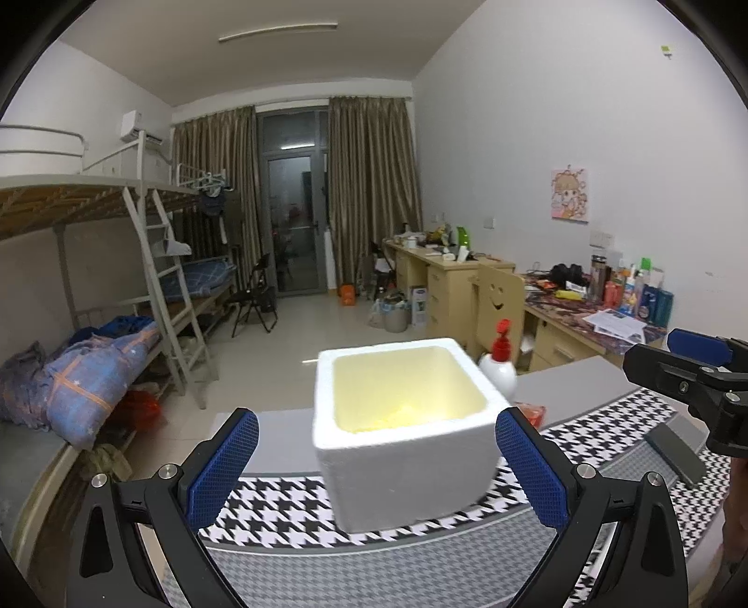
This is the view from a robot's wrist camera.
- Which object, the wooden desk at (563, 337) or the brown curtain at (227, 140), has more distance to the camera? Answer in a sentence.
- The brown curtain is farther.
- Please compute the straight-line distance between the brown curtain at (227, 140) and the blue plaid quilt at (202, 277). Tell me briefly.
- Just about 1866 mm.
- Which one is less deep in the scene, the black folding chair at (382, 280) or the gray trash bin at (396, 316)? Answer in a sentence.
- Pretty sure it's the gray trash bin.
